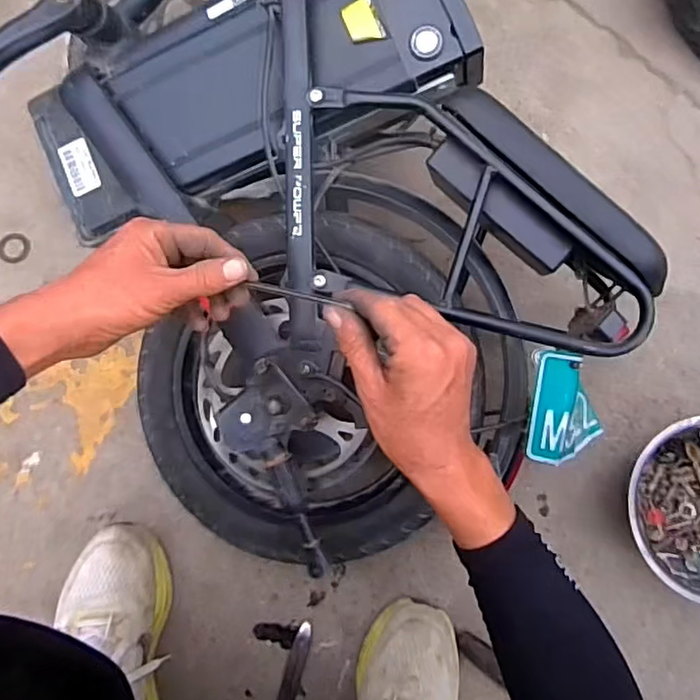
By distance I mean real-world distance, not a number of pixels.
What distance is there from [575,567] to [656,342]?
0.279 metres

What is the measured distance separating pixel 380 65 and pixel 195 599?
580 mm

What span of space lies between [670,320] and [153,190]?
0.592 metres

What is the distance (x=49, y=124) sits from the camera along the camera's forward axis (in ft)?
1.915

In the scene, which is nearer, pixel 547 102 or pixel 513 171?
pixel 513 171

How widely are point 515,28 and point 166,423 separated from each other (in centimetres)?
64.3

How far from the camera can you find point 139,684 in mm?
605

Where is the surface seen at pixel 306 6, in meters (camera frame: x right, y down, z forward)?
(-0.038, -0.305, 0.518)

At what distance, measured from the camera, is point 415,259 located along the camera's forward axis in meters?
0.548

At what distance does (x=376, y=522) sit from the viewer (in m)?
0.585

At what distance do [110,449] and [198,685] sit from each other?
0.889 ft

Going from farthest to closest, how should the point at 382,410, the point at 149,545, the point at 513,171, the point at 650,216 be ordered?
the point at 650,216 → the point at 149,545 → the point at 513,171 → the point at 382,410

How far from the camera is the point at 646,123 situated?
2.358 ft

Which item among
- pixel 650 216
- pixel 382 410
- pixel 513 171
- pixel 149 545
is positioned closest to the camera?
pixel 382 410

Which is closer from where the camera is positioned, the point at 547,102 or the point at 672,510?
the point at 672,510

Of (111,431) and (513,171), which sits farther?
(111,431)

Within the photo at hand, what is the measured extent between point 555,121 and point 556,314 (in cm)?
24.4

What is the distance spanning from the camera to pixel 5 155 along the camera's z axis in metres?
0.737

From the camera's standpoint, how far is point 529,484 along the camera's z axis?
68.0 cm

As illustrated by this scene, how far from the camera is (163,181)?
53.9cm

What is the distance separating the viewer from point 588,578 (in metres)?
0.664

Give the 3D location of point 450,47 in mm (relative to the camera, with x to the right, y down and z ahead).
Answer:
(88, -265, 505)

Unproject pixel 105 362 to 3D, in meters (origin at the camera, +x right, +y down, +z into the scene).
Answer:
(-0.280, 0.014, 0.700)
